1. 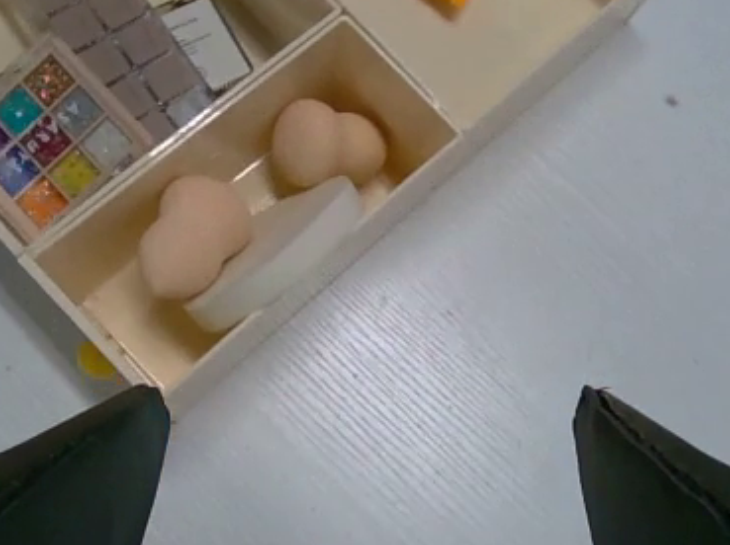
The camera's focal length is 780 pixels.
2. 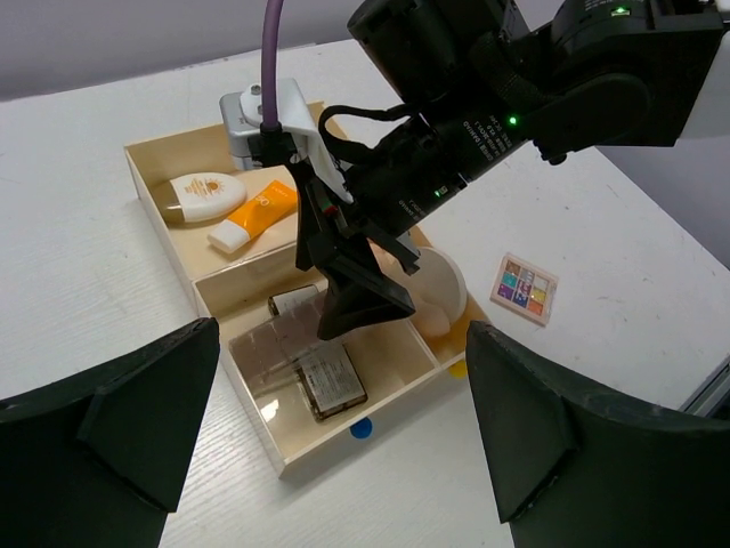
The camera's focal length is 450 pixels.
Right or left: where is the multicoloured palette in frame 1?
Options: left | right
left
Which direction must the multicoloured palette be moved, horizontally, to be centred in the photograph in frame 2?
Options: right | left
left
